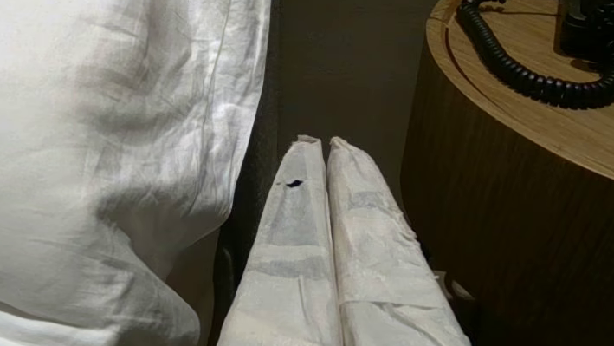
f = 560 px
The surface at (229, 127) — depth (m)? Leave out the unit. 0.401
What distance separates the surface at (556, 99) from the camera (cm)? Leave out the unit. 40.2
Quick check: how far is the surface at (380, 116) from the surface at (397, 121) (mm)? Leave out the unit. 27
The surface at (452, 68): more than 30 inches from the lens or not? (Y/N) N
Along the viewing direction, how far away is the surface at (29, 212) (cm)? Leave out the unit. 25.0
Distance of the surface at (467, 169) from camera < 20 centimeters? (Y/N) N
